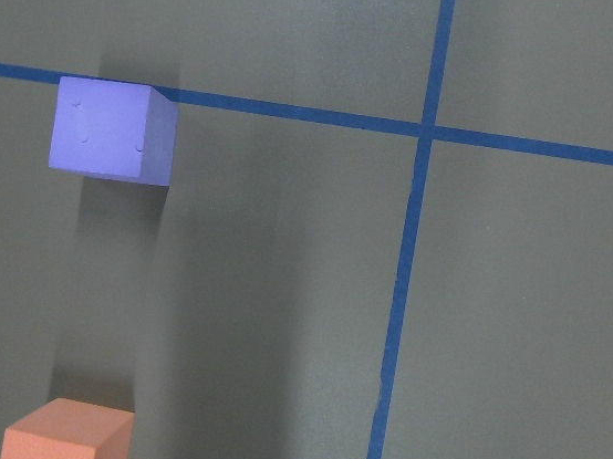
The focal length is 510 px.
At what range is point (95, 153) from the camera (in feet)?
1.057

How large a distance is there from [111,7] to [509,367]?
39.9cm

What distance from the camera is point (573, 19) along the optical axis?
0.368m

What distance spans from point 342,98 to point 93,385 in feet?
0.928

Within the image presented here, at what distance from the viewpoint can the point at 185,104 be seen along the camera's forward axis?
0.381 meters

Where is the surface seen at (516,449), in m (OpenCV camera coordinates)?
(0.148, 0.156, 0.367)

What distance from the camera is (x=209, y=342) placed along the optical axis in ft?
1.239

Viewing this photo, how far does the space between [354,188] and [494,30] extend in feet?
0.503

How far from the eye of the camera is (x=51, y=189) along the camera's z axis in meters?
0.384

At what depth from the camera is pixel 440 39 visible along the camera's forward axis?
37.2 centimetres

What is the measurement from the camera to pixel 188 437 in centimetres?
37.8

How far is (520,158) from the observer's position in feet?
1.210

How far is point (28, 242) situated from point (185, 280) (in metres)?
0.125

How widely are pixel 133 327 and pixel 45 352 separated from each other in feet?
0.230

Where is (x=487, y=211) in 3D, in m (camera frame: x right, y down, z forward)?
(0.130, -0.013, 0.370)

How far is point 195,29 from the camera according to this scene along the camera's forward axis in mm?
381

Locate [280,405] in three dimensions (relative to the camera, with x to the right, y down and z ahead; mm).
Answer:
(-19, 128, 375)

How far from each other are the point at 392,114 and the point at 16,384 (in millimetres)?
347
